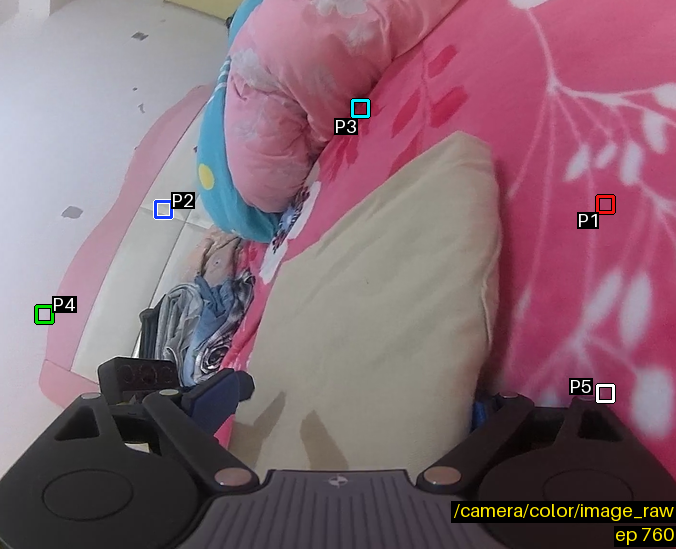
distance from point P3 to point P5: 0.468 m
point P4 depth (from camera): 0.934 m
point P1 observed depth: 0.100 m
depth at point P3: 0.461 m
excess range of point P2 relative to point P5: 1.121 m
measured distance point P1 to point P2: 1.340 m
